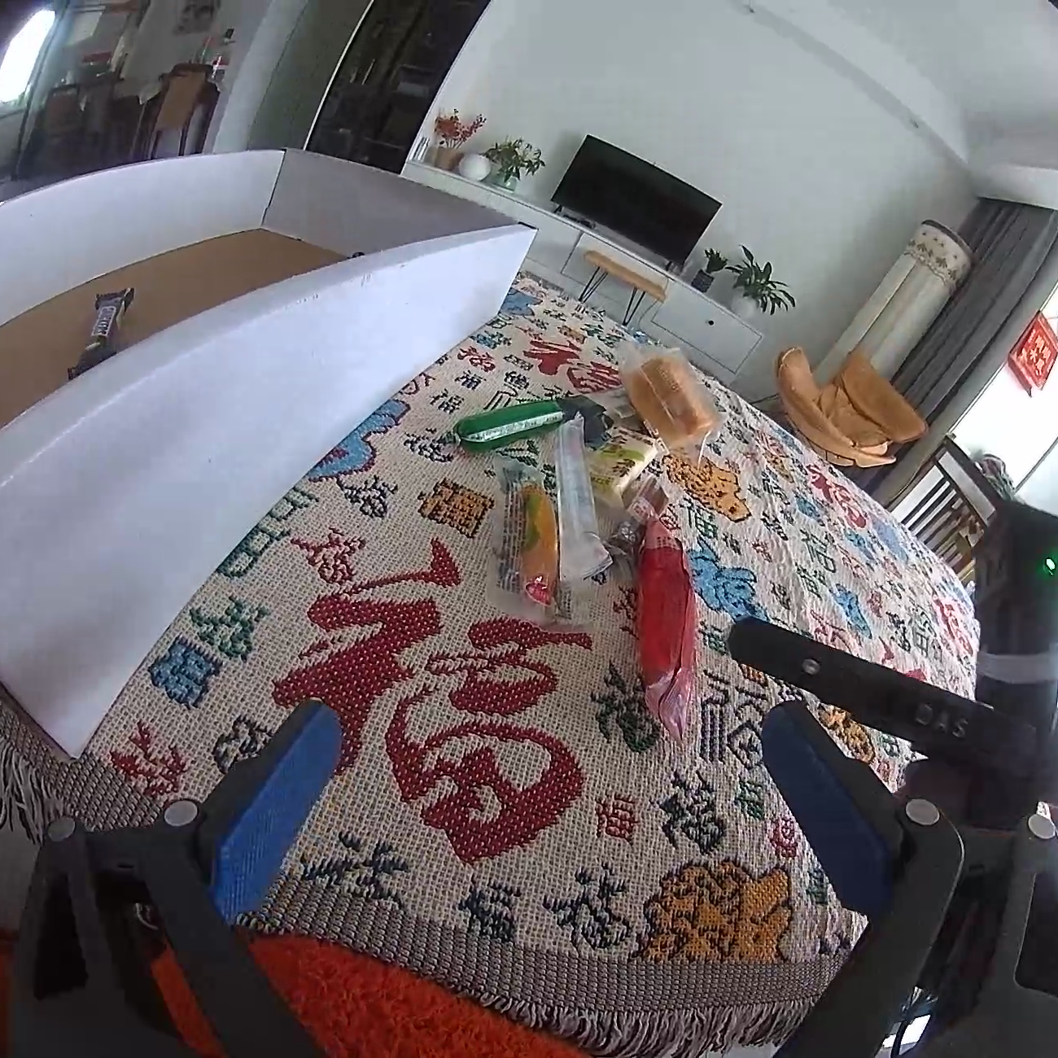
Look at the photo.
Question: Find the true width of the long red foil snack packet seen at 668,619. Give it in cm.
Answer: 3.0cm

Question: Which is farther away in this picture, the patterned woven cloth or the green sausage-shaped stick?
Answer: the patterned woven cloth

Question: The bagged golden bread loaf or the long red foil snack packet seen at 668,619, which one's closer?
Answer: the long red foil snack packet

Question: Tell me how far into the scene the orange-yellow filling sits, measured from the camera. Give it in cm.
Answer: 24.1cm

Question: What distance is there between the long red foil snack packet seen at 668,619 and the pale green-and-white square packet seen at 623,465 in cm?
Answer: 13.7cm

